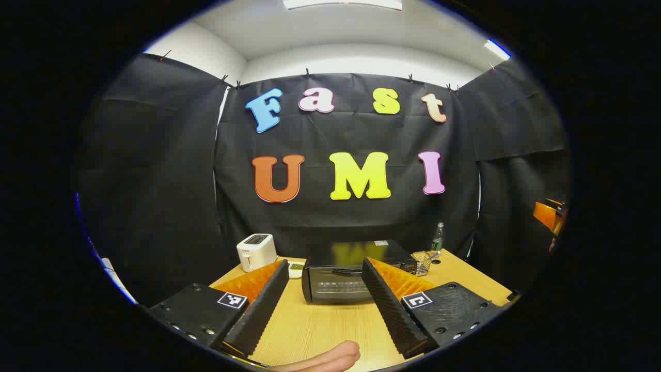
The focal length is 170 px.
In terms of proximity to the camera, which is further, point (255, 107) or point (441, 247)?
point (255, 107)

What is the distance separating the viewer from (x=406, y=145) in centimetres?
85.7

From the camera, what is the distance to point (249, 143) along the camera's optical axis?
2.795 feet

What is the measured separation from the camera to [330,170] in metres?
0.856

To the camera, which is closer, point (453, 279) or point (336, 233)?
point (453, 279)

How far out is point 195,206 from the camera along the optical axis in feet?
2.162

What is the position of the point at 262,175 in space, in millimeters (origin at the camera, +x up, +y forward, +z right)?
(91, 852, -364)

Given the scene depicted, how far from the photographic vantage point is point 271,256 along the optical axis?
2.138 feet

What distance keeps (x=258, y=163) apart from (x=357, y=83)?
0.855 meters

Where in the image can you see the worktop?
(330, 325)

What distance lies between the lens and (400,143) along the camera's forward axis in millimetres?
860

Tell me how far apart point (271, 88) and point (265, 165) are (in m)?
0.628

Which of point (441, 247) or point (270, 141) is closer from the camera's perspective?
point (441, 247)

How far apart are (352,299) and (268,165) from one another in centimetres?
81.2

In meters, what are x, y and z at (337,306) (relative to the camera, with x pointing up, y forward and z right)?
(-0.414, 0.396, 0.029)

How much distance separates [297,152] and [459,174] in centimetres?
102.7

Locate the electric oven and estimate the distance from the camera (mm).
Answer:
(344, 276), 386 mm

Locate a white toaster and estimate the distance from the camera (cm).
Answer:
(256,251), 54.8 cm

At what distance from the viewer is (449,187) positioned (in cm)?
83.2

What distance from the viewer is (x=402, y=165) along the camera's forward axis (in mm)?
854
